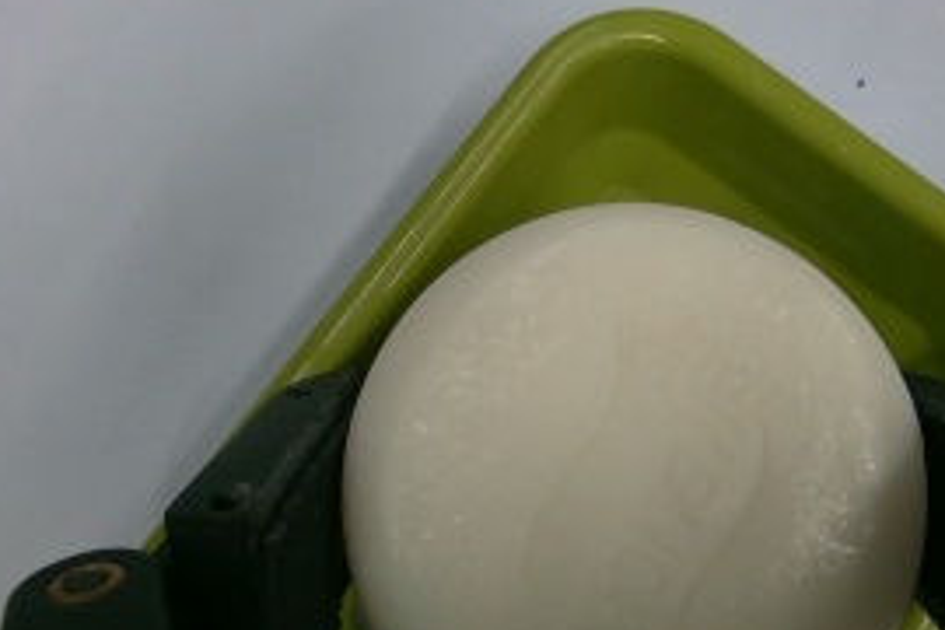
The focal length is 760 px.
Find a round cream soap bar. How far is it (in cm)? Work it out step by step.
Pixel: (638, 449)
Opposite edges: (348, 497), (922, 497)
Size in the image = 922 − 348 = 574 px
Physical size ≈ 6.0 cm
Depth = focal length × physical size / size in the image = 760 × 6.0 / 574 = 7.9 cm
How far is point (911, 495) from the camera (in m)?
0.079
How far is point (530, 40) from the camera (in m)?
0.150
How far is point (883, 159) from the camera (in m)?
0.115
